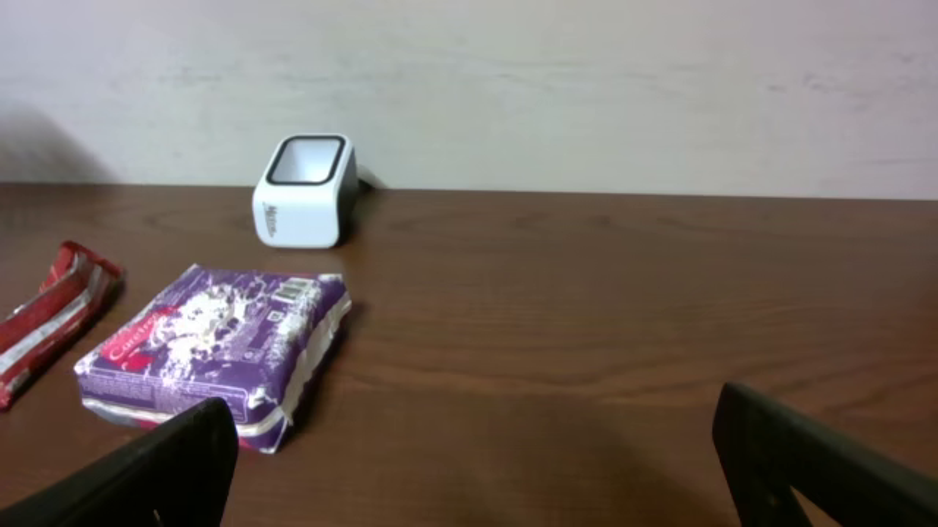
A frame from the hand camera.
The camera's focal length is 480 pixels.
gap between jaw tips and the red wrapper seen at x=43, y=316? Reply in plain English.
Answer:
Straight-line range from the fingertips to the red wrapper seen at x=43, y=316: 0.410 m.
Is the purple packet seen at x=213, y=344 left or right of the robot hand? Use a full sentence.
Answer:
The lateral correction needed for the purple packet seen at x=213, y=344 is to the left.
How far forward is the purple packet seen at x=213, y=344, measured from the fingertips along where the gripper points? Use a full sentence.
Answer:
Along the gripper's pointing direction, the purple packet seen at x=213, y=344 lies ahead of the fingertips by 0.159 m.
